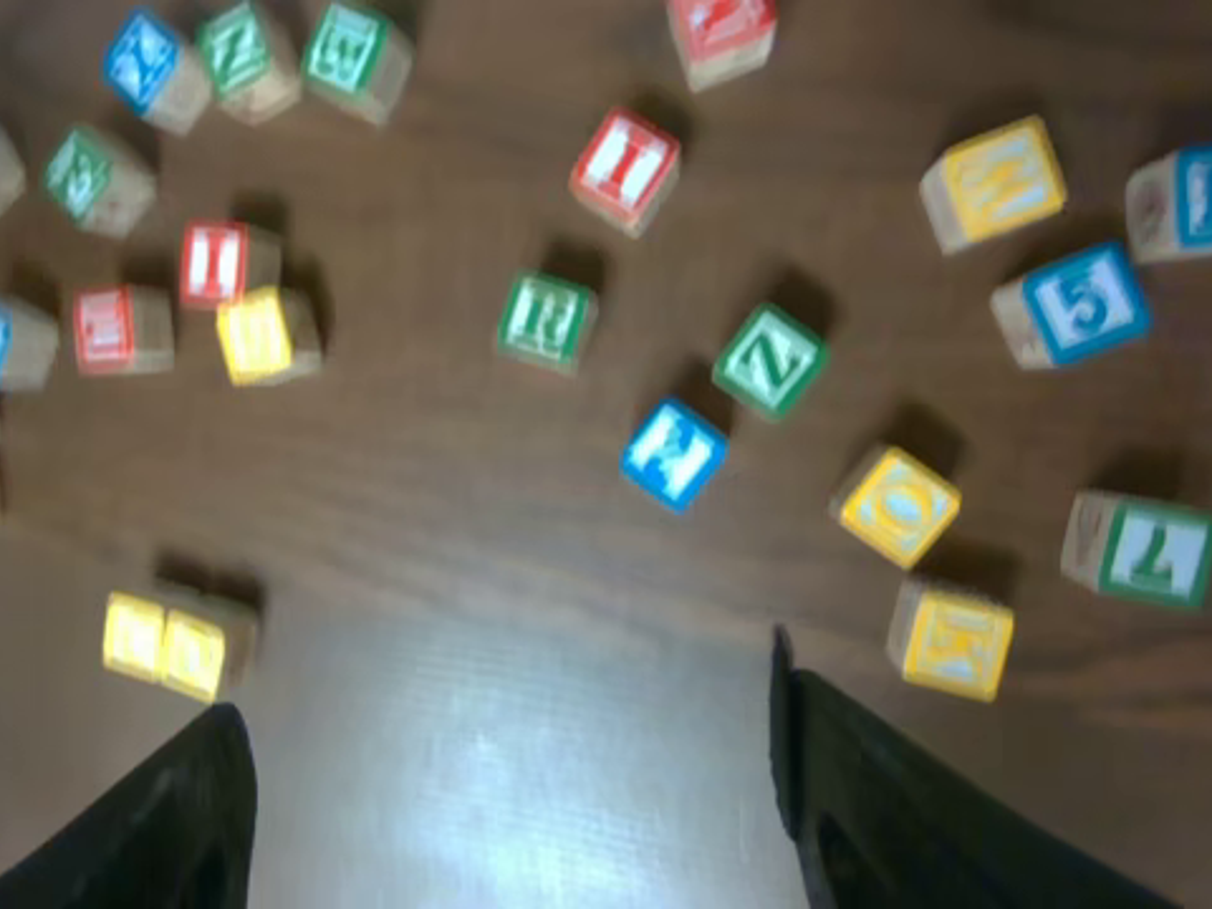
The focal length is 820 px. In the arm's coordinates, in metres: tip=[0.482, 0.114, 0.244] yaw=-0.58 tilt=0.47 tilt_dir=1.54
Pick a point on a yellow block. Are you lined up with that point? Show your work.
Yellow block: pixel (897, 508)
Where the gripper would land: (646, 516)
Offset right in the picture ≈ 0.089 m
Offset up in the picture ≈ 0.009 m
Picture right, in the arm's axes = (cos(yaw), sin(yaw)) = (cos(-0.58), sin(-0.58)) = (0.836, -0.548)
Picture up, in the arm's axes = (-sin(yaw), cos(yaw)) = (0.548, 0.836)
Move = offset right · picture right + offset up · picture up = 0.089 · (0.836, -0.548) + 0.009 · (0.548, 0.836) = (0.079, -0.041) m
New position = tip + move = (0.482, 0.114) + (0.079, -0.041) = (0.561, 0.073) m
Length of the move = √(0.079² + (-0.041)²) = 0.089 m
Lined up (within 0.02 m)? 0.089 ≥ 0.02, so no
